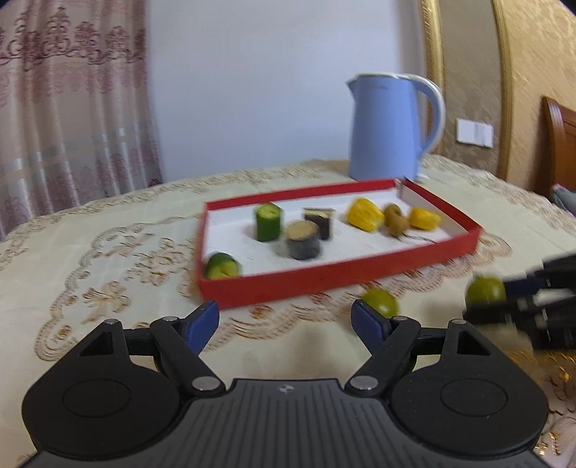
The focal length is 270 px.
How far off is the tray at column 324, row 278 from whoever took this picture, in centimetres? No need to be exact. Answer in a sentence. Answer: Measured from the camera, the tray at column 324, row 278 is 23 centimetres away.
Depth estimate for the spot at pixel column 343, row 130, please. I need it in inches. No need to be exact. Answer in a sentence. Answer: From the viewpoint of this photo, the spot at pixel column 343, row 130 is 42 inches away.
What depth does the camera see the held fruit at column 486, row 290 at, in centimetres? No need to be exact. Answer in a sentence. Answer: The estimated depth of the held fruit at column 486, row 290 from the camera is 15 centimetres.
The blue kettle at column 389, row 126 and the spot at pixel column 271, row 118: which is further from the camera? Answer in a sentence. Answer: Of the blue kettle at column 389, row 126 and the spot at pixel column 271, row 118, the one with the larger depth is the spot at pixel column 271, row 118.
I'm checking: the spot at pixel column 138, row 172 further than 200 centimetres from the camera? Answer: nope
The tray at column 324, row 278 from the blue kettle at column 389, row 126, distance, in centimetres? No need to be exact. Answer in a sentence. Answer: The vector from the tray at column 324, row 278 to the blue kettle at column 389, row 126 has a length of 38 centimetres.
